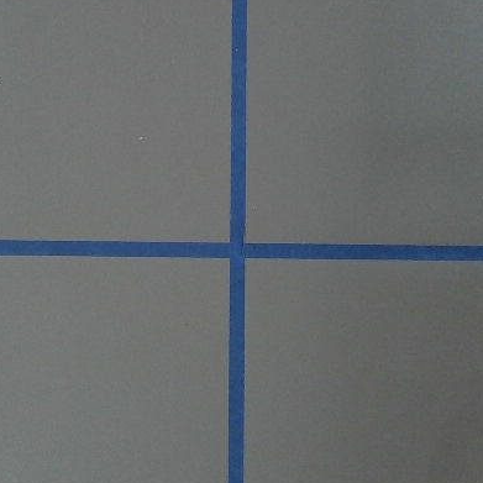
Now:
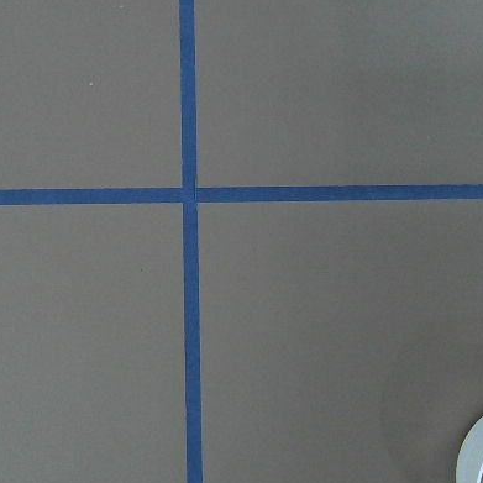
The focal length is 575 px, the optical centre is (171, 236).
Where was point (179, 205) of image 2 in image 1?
[226, 261]
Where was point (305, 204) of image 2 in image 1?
[355, 263]
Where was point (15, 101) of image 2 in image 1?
[66, 154]
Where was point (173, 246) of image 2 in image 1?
[219, 302]
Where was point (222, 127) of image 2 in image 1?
[272, 183]
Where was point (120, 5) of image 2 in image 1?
[172, 60]
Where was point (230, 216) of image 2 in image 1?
[278, 273]
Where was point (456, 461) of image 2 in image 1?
out of view
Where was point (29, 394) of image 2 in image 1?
[71, 447]
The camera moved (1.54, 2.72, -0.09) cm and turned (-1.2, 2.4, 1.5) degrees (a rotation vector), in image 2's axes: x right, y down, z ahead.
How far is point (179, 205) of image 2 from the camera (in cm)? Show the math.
In image 1: (226, 261)
Lens distortion: small
With the camera's turn undone = (226, 261) rotated by (1.2, -2.4, -1.5) degrees = (202, 248)
Disparity in y = 248 - 205 = 43 px
Pixels from centre = 248 - 236 = 12 px
Depth = (focal length × move down - pixels from centre × move ahead) / disparity = (575 × 2.72 - 12 × (-0.09)) / 43 = (1564 - (-1.08)) / 43 = 1565.08 / 43 = 36.4 cm
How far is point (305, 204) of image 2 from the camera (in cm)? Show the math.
In image 1: (355, 263)
Lens distortion: small
With the camera's turn undone = (355, 263) rotated by (1.2, -2.4, -1.5) degrees = (329, 246)
Disparity in y = 246 - 204 = 42 px
Pixels from centre = 246 - 236 = 10 px
Depth = (focal length × move down - pixels from centre × move ahead) / disparity = (575 × 2.72 - 10 × (-0.09)) / 42 = (1564 - (-0.9)) / 42 = 1564.9 / 42 = 37.3 cm
